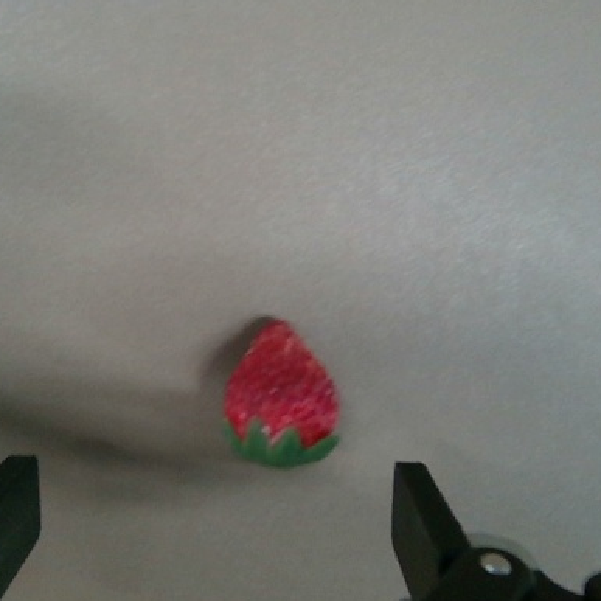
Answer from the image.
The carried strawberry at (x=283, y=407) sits 3.9 cm from the gripper's fingertips.
